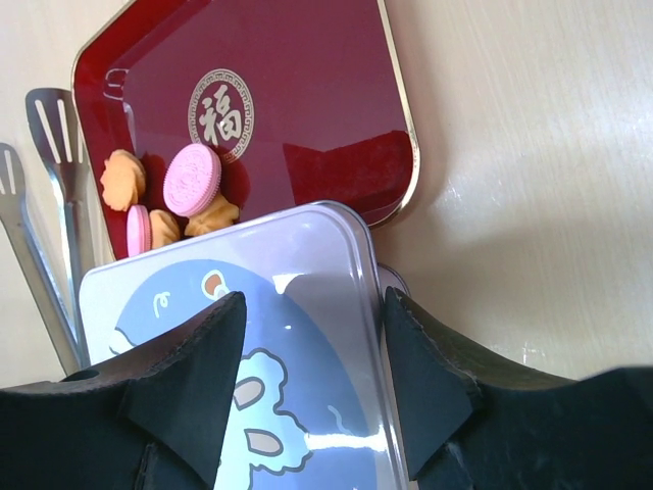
**Question:** Estimate the distance between the camera and the spot at (104, 285). Use inches.
**Answer:** 8.0

**Question:** Estimate the distance between the camera and the spot at (534, 94). Use inches.
**Answer:** 6.0

**Question:** Taking 2 inches as the threshold, is the spot at (206, 380) beyond it from the camera? Write 1 for yes and 0 for no.
**Answer:** 1

**Question:** What depth does the camera see the spot at (72, 153) at? Use inches.
**Answer:** 11.9

**Question:** The spot at (576, 32) is how far from the camera? Use inches.
**Answer:** 5.6

**Question:** Distance of the spot at (607, 355) from the lens? Use inches.
**Answer:** 6.0

**Question:** Camera distance of the spot at (239, 231)? Use inches.
**Answer:** 6.1

